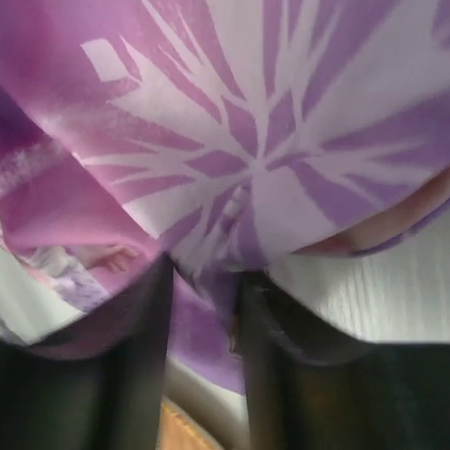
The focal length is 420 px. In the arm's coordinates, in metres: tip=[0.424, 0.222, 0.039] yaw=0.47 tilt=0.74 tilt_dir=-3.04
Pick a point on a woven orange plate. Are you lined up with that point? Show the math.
Woven orange plate: at (180, 433)
Where the gripper would land if lowered straight down: (228, 235)
Offset right in the image ≈ -0.026 m
Offset up in the image ≈ -0.180 m
Image right, in the arm's axes = (cos(yaw), sin(yaw)) = (cos(0.47), sin(0.47)) = (0.892, 0.453)
Image up, in the arm's axes = (-sin(yaw), cos(yaw)) = (-0.453, 0.892)
Move = offset right × image right + offset up × image up = -0.026 × (0.892, 0.453) + (-0.180) × (-0.453, 0.892) = (0.058, -0.172) m
Goal = tip + move = (0.424, 0.222) + (0.058, -0.172) = (0.482, 0.050) m
Length of the move = √(0.058² + (-0.172)²) = 0.182 m
Lined up (within 0.02 m)? 0.182 ≥ 0.02, so no
